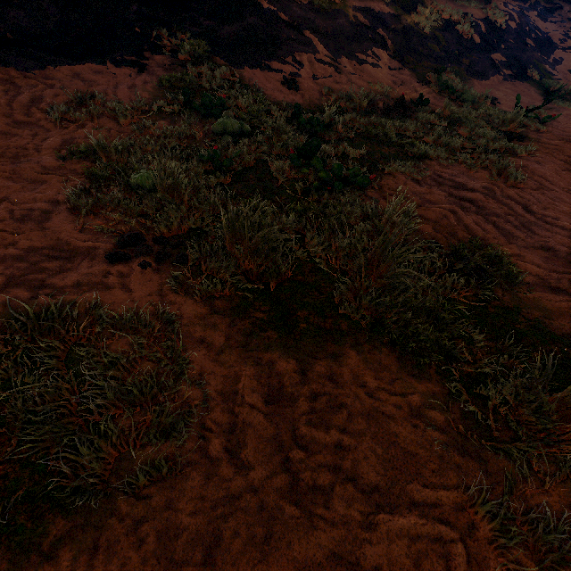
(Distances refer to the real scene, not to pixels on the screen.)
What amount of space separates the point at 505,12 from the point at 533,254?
16.3 meters

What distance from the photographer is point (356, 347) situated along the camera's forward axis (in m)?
1.88

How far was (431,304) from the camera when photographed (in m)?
2.12

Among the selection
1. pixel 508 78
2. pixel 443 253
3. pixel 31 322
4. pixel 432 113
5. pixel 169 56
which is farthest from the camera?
pixel 508 78

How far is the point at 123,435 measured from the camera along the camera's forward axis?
1.33 m

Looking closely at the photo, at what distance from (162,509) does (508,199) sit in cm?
481

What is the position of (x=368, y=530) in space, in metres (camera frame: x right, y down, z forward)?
(0.36, 1.05, 1.22)

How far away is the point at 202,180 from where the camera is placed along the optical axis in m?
3.11

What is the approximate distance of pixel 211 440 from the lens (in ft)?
4.58

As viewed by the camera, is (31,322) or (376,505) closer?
(376,505)

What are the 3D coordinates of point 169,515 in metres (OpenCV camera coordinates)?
(-0.49, 0.97, 1.20)

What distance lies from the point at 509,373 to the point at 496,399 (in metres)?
0.29

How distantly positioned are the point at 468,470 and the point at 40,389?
7.00ft

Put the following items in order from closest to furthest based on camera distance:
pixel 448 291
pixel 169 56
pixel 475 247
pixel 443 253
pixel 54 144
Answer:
pixel 448 291 < pixel 443 253 < pixel 475 247 < pixel 54 144 < pixel 169 56

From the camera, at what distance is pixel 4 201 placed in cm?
266

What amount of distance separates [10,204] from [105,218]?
84 centimetres

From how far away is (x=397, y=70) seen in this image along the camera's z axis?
820 cm

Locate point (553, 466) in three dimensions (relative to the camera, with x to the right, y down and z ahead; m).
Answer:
(1.40, 0.94, 1.49)

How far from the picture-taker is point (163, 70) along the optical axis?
536cm

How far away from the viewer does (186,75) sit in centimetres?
527

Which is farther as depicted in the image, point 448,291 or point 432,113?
point 432,113

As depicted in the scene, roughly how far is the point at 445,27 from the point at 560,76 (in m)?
6.11

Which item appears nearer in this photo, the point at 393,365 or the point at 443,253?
the point at 393,365
